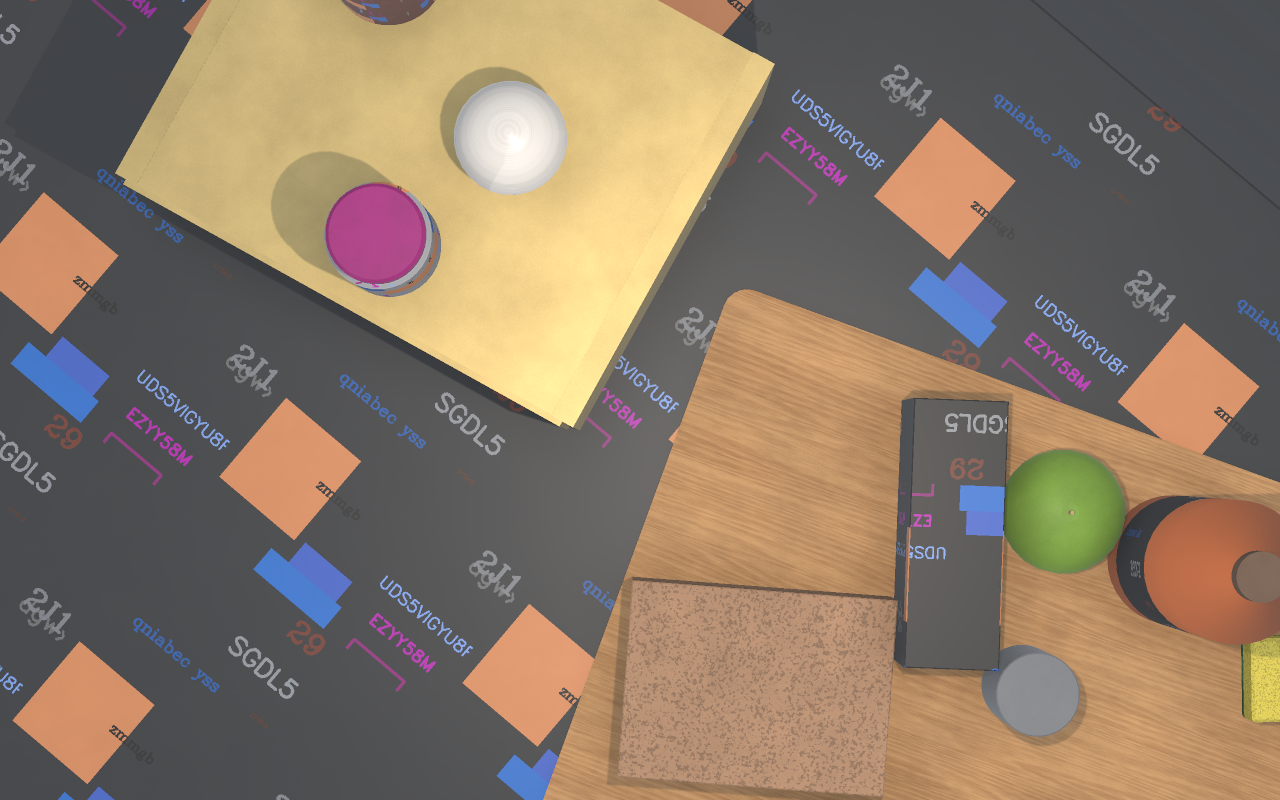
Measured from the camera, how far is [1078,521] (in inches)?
81.03

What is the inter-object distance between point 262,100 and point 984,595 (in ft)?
1.84

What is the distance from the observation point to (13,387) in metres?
2.14

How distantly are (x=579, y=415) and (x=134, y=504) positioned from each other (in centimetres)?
38.1

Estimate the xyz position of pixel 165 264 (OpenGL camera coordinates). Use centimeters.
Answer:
(-32.4, 9.3, -214.0)

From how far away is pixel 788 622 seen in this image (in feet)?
6.79

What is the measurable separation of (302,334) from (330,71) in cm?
26.8

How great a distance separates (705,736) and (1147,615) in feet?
0.99

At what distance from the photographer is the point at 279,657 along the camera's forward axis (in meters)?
2.13

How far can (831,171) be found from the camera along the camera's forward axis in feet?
7.02

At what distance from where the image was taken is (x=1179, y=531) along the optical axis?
6.234 feet

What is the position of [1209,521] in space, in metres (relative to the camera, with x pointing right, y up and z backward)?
(0.343, -0.073, -1.888)

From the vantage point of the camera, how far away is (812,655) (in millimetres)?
2069

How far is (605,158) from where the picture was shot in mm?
1925

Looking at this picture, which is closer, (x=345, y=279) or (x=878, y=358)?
(x=345, y=279)

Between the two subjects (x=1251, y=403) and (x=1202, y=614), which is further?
(x=1251, y=403)
